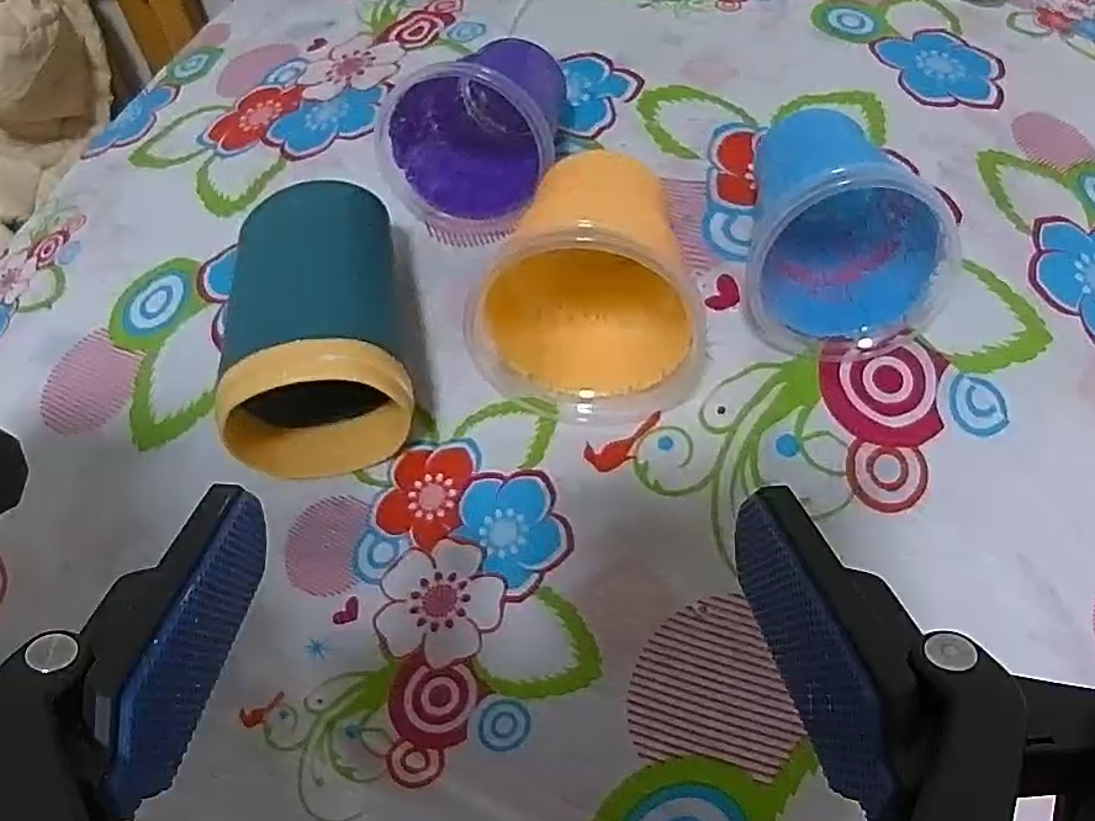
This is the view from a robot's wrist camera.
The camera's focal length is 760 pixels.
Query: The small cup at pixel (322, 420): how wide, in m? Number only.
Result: 0.060
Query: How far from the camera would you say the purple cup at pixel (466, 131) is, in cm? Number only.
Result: 37.0
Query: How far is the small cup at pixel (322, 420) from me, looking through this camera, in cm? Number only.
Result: 27.3
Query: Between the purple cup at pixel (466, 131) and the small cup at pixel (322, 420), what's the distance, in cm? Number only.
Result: 16.8
